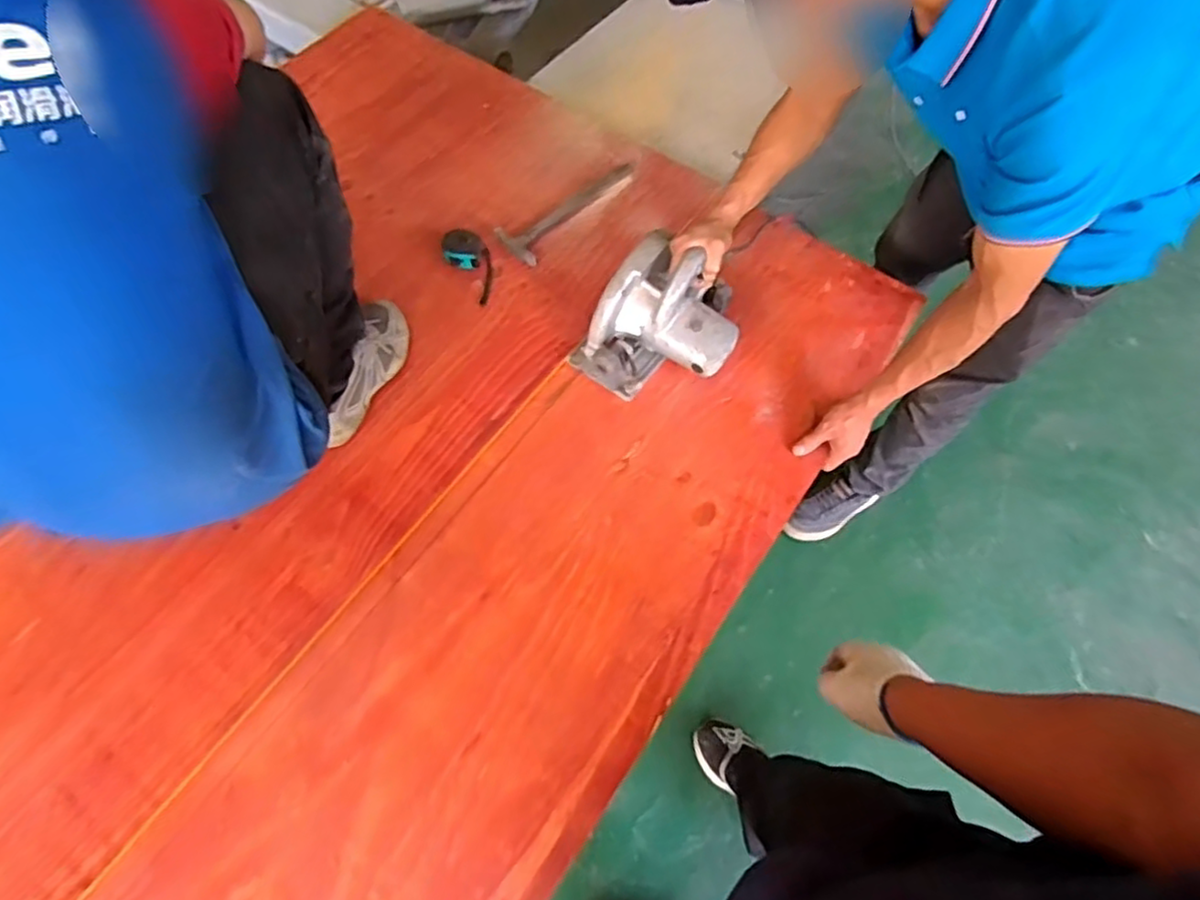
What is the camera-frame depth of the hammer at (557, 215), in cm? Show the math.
Edges: (497, 237), (635, 166)
Physical size across the view ~ 28.5 cm
Apparent size = sqrt((635 - 497)**2 + (237 - 166)**2) = 155 px
Focal length ~ 680 px
Distance from the camera = focal length * physical size / apparent size = 680 * 28.5 / 155 = 125.0 cm
